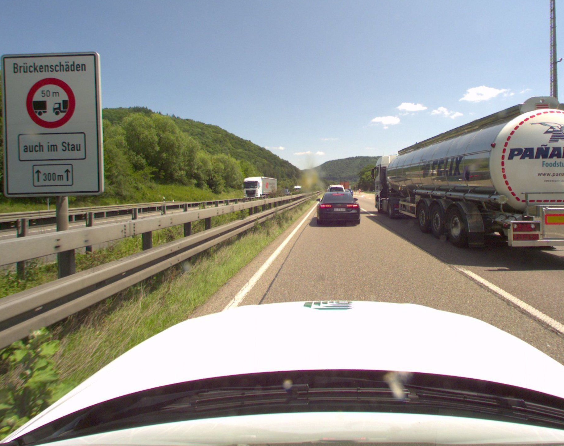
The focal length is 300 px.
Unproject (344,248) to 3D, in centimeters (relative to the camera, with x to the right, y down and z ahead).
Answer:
(163, 64, 755)

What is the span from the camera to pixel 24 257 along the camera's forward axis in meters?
2.88

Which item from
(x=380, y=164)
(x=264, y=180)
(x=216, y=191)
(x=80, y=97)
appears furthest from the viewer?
(x=216, y=191)

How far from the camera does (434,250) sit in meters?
6.98

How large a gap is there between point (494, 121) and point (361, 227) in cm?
600

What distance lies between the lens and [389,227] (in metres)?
11.4

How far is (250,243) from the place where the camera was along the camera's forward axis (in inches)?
315

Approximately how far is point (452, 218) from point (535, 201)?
8.12ft

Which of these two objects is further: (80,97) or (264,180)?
(264,180)

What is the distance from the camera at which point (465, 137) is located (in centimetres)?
714

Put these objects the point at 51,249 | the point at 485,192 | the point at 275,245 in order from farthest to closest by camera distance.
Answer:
the point at 275,245 → the point at 485,192 → the point at 51,249

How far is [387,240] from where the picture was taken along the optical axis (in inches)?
333

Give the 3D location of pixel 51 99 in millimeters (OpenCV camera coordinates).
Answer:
(-3268, -1784, 4655)

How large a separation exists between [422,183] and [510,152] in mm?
5007

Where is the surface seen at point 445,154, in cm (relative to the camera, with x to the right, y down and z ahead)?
(484, -198, 811)

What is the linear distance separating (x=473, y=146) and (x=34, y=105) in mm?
8301

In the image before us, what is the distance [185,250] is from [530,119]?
265 inches

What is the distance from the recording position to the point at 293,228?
1186cm

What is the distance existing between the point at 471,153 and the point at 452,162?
3.27 feet

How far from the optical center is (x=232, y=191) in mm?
81043

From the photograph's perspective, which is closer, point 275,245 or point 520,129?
point 520,129

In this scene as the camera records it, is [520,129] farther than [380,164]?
No

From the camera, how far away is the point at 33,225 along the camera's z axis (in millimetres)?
20439
